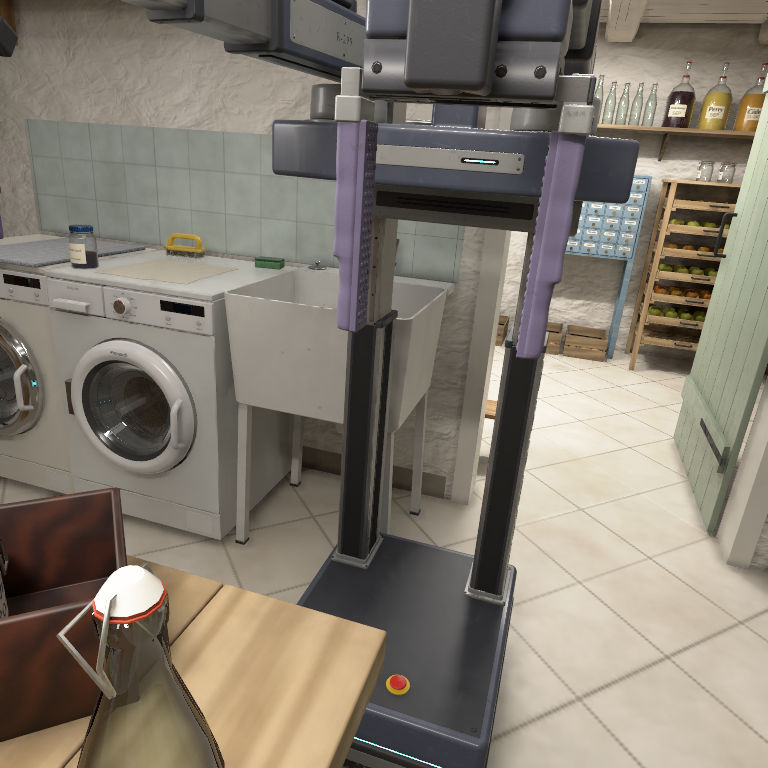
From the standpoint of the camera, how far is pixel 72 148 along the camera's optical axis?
2339 millimetres

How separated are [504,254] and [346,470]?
1.001m

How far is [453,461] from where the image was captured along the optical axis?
7.436ft

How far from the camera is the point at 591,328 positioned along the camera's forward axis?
14.864 ft

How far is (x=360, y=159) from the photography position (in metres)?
0.270

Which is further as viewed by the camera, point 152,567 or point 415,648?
point 415,648

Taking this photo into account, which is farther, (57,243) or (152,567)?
(57,243)

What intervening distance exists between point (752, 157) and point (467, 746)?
8.515ft

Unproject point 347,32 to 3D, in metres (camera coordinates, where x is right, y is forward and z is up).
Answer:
(-0.054, 0.869, 0.523)

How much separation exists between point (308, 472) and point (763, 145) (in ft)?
7.520

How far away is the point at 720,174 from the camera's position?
3.845 meters

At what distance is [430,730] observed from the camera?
1083mm

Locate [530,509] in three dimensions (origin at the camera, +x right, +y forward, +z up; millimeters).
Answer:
(578, 2303, -495)

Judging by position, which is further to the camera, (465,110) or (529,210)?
(529,210)

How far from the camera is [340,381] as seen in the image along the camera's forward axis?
163.2 centimetres

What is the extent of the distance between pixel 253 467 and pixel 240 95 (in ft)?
4.330

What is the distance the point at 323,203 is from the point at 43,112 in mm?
1244

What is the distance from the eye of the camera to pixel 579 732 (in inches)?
54.77

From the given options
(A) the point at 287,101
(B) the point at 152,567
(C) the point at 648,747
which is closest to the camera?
(B) the point at 152,567

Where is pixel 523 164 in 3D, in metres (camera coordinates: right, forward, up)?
(0.205, 0.859, 0.323)

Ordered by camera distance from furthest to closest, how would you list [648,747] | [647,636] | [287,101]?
[287,101], [647,636], [648,747]

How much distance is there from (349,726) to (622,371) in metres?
3.973

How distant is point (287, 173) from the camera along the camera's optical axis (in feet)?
3.317
